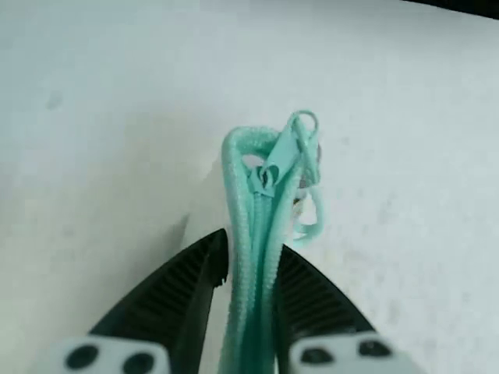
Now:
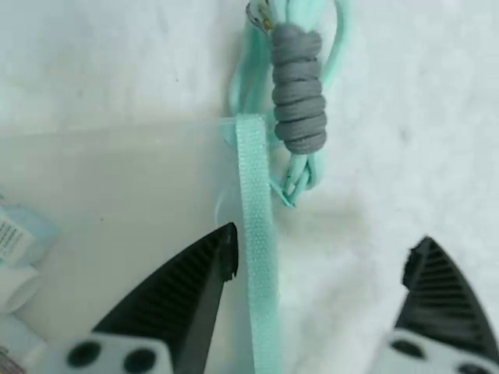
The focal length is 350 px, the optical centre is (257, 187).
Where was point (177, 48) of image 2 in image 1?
[354, 197]
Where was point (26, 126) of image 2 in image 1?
hidden
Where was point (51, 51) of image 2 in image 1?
hidden
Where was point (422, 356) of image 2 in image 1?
on the gripper
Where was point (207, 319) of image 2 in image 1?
on the gripper
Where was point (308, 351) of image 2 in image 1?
out of view
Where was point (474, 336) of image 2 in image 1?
on the gripper
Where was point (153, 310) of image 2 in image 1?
on the gripper
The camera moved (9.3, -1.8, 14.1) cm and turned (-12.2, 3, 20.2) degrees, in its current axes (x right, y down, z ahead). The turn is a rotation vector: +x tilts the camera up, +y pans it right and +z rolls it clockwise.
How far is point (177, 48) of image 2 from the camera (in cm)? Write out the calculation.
Match in image 1: (354, 197)
Lens distortion: small
Corrected for the turn = (354, 197) rotated by (12.2, -3, -20.2) degrees = (321, 92)
Parallax in x = 321 - 177 = 144 px
Pixels from centre = 321 - 257 = 64 px
Depth = (focal length × move right - pixels from centre × move ahead) / parallax = (350 × 9.3 - 64 × 14.1) / 144 = (3255 - 902.4) / 144 = 2352.6 / 144 = 16.3 cm
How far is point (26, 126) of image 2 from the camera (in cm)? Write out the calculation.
Match in image 1: hidden, so can't triangulate
Depth ≈ 16.8 cm
